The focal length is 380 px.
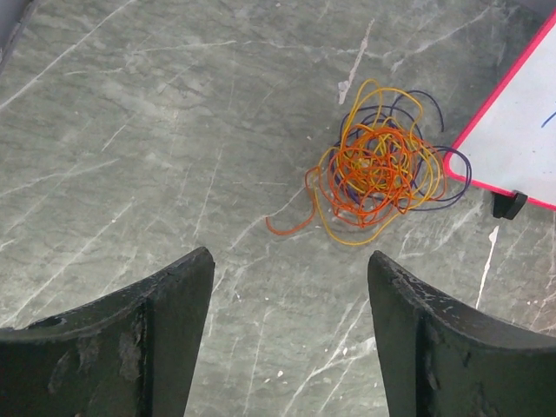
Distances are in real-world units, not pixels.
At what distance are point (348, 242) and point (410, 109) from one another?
16.1 cm

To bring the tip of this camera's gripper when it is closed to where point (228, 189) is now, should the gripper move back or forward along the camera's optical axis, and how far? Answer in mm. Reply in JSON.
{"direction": "forward", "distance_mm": 204}

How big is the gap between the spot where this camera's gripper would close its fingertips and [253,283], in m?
0.21

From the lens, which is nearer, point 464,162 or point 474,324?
point 474,324

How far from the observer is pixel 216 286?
34.6 cm

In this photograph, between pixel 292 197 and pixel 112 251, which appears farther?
pixel 292 197

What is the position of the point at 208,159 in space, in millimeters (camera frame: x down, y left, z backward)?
(-45, 64, -352)

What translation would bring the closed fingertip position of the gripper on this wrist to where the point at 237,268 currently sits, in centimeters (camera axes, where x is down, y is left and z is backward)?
(3.7, 4.1, -20.1)

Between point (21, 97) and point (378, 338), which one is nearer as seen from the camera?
point (378, 338)

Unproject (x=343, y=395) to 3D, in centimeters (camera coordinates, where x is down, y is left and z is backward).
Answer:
(18.4, -6.5, -36.3)

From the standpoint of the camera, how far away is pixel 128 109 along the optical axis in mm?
340

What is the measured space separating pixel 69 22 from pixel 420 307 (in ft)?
1.24

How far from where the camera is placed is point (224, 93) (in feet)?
1.18

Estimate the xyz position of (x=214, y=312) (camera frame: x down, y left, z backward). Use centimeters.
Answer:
(9.4, 5.7, -34.4)

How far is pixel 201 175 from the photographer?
0.35 meters

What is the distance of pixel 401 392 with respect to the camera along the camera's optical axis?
94mm

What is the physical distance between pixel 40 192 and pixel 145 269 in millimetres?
106

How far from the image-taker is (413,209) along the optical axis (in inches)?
15.35

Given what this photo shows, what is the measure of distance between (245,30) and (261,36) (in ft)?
0.05

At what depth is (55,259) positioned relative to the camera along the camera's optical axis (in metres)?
0.32

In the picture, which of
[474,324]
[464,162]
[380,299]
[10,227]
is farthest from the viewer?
[464,162]

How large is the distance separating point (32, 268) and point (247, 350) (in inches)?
7.58

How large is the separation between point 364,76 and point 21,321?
383 millimetres

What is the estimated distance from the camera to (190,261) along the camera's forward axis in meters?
0.13

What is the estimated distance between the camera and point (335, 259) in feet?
1.22

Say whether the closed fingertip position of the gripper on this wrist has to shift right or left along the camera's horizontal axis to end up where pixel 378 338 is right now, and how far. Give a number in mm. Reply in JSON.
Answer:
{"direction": "right", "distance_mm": 29}

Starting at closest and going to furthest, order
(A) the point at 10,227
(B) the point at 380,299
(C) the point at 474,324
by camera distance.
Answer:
(C) the point at 474,324 < (B) the point at 380,299 < (A) the point at 10,227
